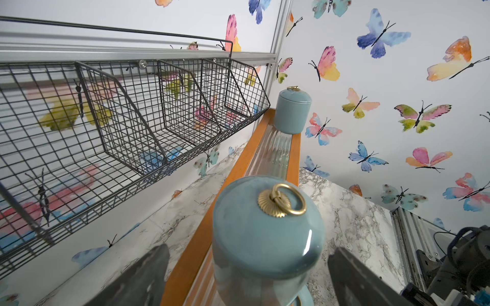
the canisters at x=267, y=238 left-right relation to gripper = Right
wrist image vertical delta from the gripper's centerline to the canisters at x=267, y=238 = Up 0.2 cm
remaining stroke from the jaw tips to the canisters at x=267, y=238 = 0.7 cm
